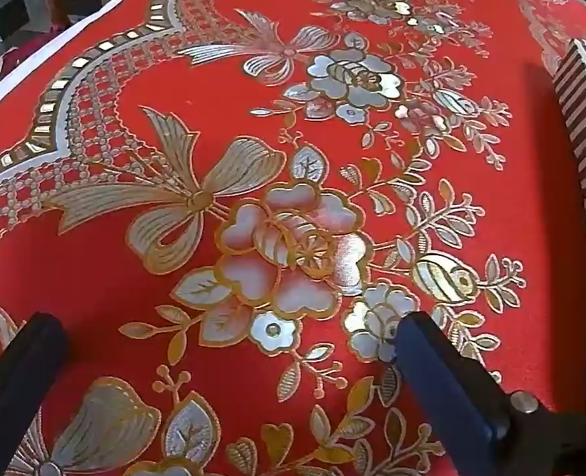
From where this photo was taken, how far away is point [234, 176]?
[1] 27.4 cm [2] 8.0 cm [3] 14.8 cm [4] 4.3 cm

3

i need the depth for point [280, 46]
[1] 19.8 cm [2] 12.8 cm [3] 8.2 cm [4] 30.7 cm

1

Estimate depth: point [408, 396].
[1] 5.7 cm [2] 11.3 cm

2

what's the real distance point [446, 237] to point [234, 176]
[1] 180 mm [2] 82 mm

2

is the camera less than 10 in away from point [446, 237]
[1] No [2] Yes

2

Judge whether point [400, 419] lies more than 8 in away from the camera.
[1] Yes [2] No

2

